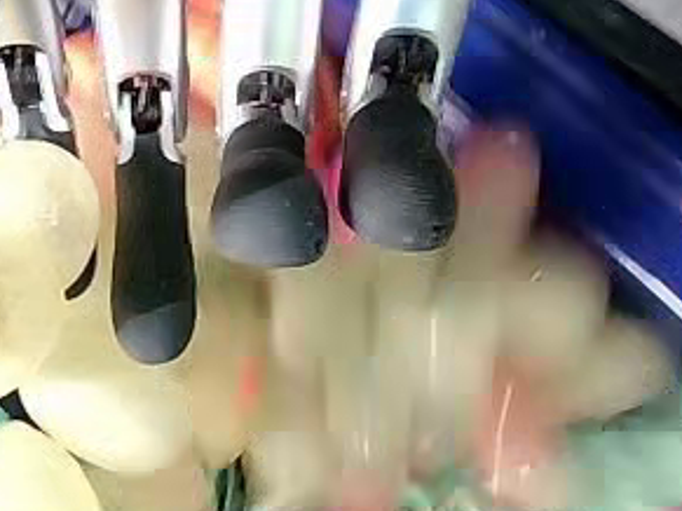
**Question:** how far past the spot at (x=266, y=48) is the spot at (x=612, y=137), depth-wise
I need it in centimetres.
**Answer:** About 4.7 centimeters.

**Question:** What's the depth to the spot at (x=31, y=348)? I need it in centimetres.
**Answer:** About 11.0 centimeters.

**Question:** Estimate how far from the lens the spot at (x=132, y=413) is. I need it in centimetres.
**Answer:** About 12.4 centimeters.

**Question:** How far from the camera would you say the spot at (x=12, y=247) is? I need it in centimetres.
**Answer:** About 11.1 centimeters.

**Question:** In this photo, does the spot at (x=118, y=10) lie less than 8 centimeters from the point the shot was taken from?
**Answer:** No.

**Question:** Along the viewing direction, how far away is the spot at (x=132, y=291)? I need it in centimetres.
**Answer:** About 10.8 centimeters.

